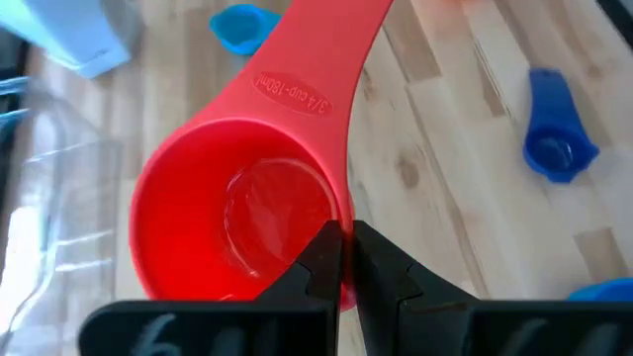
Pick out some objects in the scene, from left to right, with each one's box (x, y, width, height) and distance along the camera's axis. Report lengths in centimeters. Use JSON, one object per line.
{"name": "clear plastic container", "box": [0, 78, 121, 278], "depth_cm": 36.8}
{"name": "dark blue measuring spoon", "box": [523, 68, 76, 115], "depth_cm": 29.6}

